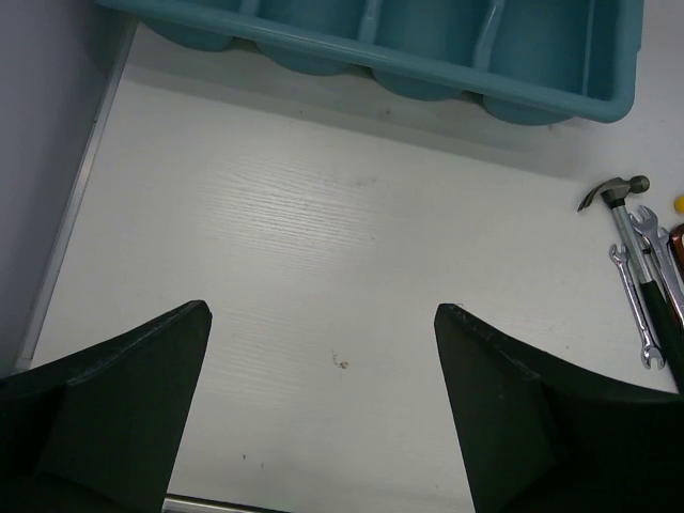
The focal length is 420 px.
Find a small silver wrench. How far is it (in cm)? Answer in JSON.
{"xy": [649, 347], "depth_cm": 43.0}
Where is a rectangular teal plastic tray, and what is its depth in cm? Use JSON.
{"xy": [545, 61], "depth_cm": 45.9}
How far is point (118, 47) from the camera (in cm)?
45.0
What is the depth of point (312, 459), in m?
0.387
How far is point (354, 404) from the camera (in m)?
0.399
